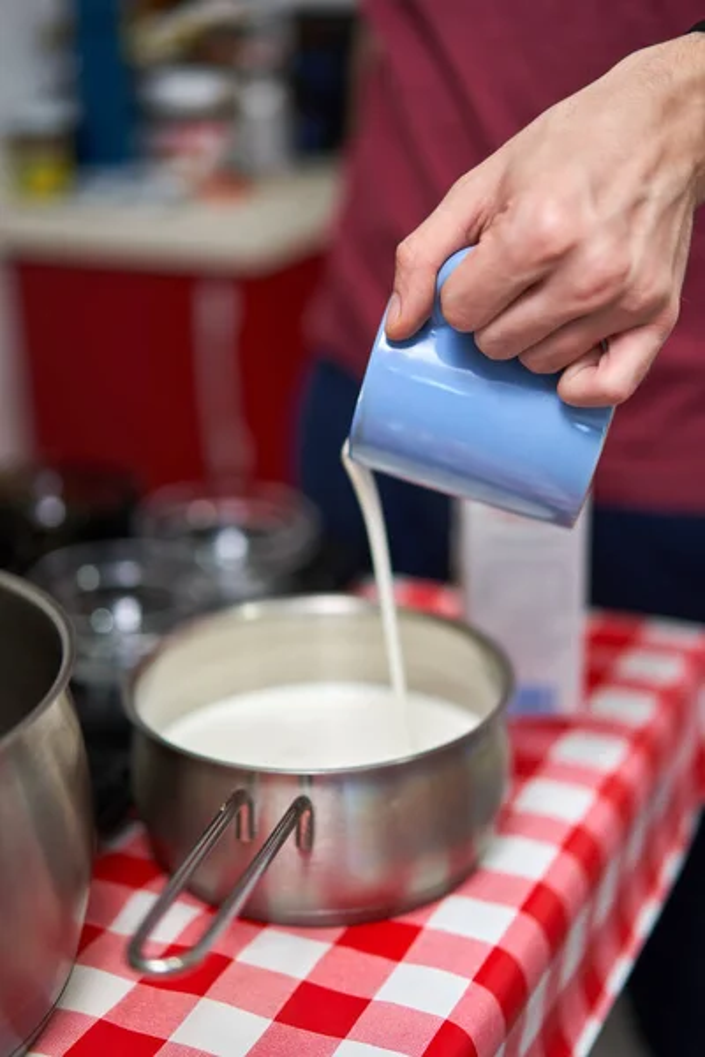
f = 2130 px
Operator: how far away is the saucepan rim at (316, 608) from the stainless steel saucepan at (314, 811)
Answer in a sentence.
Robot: The estimated distance from the saucepan rim at (316, 608) to the stainless steel saucepan at (314, 811) is 7.1 in.
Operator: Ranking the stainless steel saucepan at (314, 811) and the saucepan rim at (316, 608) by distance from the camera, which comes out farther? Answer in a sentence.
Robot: Comparing the stainless steel saucepan at (314, 811) with the saucepan rim at (316, 608), the object at greater depth is the saucepan rim.
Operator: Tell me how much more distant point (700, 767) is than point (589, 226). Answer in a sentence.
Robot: Depth-wise, point (700, 767) exceeds point (589, 226) by 12.6 in.
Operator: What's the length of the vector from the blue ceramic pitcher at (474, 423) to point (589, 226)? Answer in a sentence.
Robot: The real-world distance between the blue ceramic pitcher at (474, 423) and point (589, 226) is approximately 3.5 in.
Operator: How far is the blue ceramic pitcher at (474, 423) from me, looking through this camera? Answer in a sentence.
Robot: The depth of the blue ceramic pitcher at (474, 423) is 31.1 in.
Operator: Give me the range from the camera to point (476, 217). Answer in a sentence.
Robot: Point (476, 217) is at a depth of 30.5 in.
